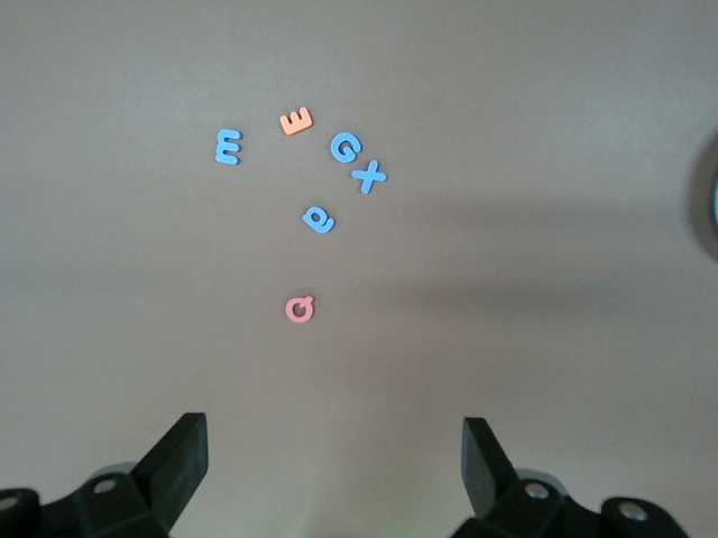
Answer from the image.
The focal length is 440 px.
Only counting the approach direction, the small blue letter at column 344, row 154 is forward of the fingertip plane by 0.34 meters.
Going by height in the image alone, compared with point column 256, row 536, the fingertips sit higher.
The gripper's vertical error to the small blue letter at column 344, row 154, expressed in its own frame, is 0.17 meters up.
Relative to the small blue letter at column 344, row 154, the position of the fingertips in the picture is lower.
